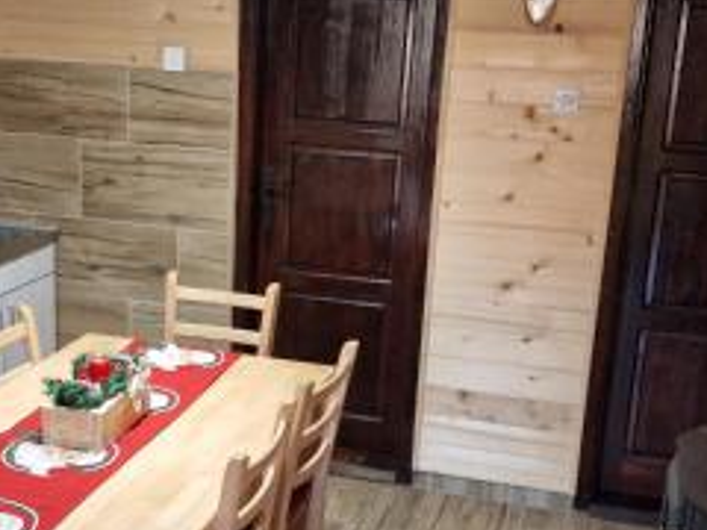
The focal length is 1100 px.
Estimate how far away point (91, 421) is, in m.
2.613
